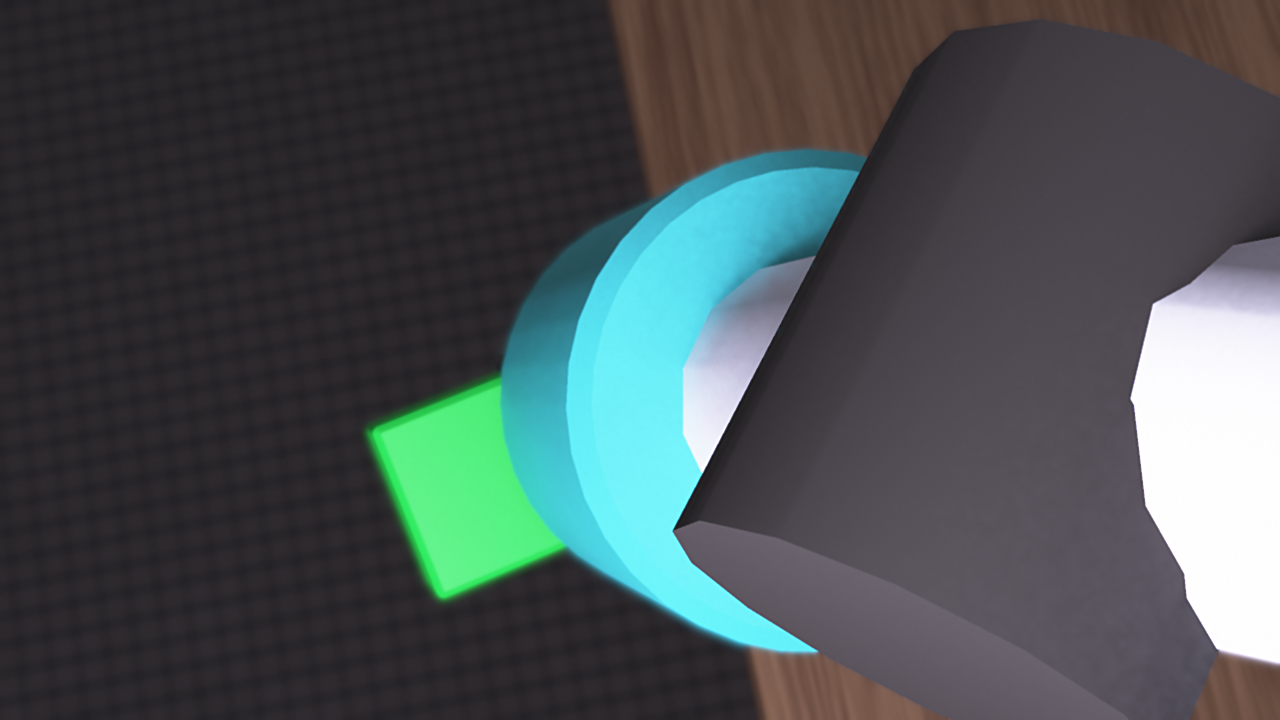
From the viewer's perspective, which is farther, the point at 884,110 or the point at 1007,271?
the point at 884,110

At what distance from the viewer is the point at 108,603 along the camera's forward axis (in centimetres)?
135.3

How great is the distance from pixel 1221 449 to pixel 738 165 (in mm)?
112

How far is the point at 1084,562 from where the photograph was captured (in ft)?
0.500

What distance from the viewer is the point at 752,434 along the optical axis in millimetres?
168

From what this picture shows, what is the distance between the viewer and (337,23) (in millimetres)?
1493

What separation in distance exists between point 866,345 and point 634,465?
8.6 centimetres

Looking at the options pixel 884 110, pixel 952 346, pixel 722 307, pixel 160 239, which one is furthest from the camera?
pixel 160 239

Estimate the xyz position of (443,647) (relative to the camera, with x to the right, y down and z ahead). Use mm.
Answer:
(-149, 218, 1343)

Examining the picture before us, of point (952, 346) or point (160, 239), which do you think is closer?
point (952, 346)

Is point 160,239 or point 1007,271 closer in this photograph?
point 1007,271

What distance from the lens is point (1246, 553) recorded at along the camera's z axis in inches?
5.98

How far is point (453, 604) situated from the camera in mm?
1352

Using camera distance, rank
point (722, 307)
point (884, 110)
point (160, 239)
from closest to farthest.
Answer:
1. point (722, 307)
2. point (884, 110)
3. point (160, 239)

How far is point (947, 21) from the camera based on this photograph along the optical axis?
69.0 centimetres

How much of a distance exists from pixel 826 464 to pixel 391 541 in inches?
48.51

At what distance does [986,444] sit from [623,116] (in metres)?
1.331

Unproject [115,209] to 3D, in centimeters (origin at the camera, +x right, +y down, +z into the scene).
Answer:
(-42.7, -12.3, 144.5)

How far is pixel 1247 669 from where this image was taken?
0.618 meters

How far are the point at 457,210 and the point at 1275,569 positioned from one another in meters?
1.317

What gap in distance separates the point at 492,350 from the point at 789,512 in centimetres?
125.9

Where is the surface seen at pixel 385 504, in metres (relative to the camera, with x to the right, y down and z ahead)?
(-0.197, 0.112, 1.374)

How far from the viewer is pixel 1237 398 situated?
0.151 m
